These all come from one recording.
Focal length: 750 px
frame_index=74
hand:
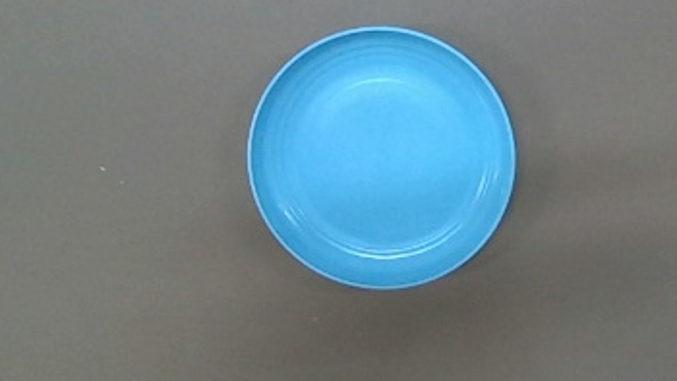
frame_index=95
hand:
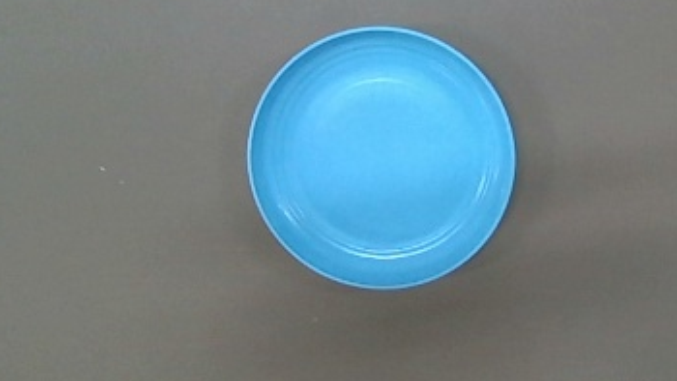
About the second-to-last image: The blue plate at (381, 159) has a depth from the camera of 573 mm.
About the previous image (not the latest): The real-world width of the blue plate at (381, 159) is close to 198 mm.
